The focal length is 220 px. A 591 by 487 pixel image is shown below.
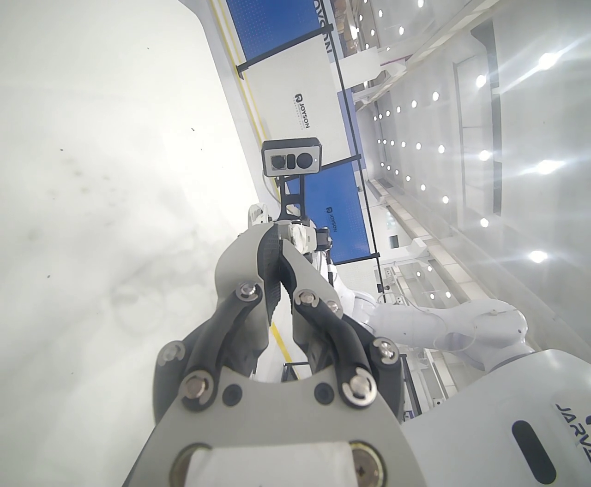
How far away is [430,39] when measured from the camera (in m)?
4.446

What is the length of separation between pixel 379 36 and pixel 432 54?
1680 millimetres

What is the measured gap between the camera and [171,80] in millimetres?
374

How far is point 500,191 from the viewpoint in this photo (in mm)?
4079

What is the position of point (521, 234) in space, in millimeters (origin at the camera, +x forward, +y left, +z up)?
(3712, -4242, 179)

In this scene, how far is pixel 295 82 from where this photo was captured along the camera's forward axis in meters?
2.578

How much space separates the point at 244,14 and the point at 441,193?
584.5 cm

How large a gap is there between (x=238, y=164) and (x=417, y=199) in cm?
752.1

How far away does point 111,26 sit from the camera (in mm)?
262

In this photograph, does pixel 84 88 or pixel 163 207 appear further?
pixel 163 207

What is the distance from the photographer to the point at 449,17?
384.9cm

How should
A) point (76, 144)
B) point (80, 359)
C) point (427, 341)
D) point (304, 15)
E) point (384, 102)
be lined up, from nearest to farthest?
point (80, 359)
point (76, 144)
point (427, 341)
point (304, 15)
point (384, 102)

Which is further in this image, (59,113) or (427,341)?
(427,341)

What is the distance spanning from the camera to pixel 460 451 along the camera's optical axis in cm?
26.9

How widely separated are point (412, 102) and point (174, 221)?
25.869 ft

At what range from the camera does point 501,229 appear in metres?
4.158

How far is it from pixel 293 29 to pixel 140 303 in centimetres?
325.6

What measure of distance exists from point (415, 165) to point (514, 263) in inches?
149.75

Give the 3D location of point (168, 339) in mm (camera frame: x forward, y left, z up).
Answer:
(284, 154, -125)

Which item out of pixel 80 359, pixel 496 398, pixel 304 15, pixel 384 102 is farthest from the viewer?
pixel 384 102

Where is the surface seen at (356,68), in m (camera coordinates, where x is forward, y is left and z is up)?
(5.417, -1.764, 4.485)

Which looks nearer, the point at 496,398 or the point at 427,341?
the point at 496,398

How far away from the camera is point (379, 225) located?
7.010 meters
